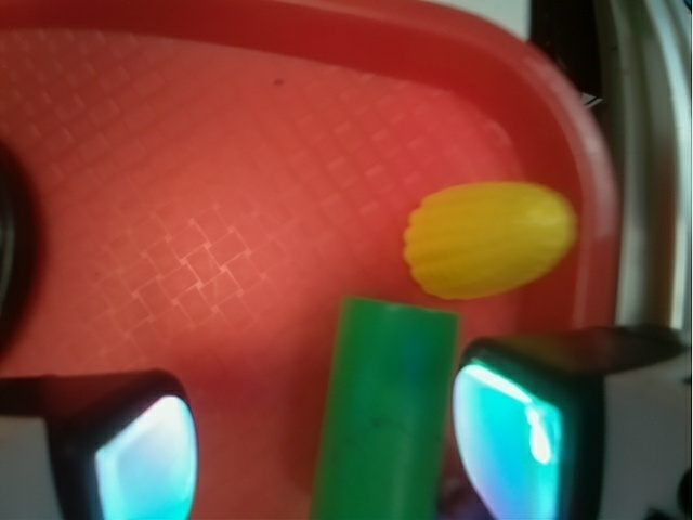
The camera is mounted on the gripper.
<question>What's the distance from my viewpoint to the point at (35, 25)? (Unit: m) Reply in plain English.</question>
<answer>The depth of the point at (35, 25) is 0.105 metres.</answer>
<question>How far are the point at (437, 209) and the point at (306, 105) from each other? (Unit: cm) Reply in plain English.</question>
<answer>The segment joining the point at (437, 209) and the point at (306, 105) has a length of 5.2 centimetres.</answer>
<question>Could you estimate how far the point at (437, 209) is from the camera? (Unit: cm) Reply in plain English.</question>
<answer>The z-distance from the camera to the point at (437, 209) is 9.2 centimetres.</answer>
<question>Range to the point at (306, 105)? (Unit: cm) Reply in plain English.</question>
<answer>The range from the camera to the point at (306, 105) is 10.9 centimetres.</answer>
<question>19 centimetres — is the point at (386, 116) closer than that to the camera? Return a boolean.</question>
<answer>True</answer>
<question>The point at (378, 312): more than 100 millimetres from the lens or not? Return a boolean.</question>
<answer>False</answer>
